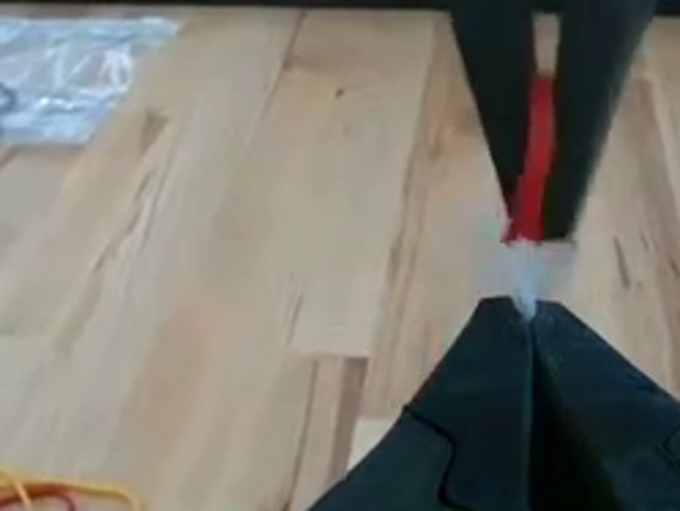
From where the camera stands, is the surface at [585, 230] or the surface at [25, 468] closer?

the surface at [25, 468]

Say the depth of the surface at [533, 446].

3.2 inches

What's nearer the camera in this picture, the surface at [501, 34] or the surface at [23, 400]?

the surface at [501, 34]

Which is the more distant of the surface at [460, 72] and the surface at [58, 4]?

the surface at [58, 4]

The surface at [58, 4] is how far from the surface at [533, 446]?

25.4 inches

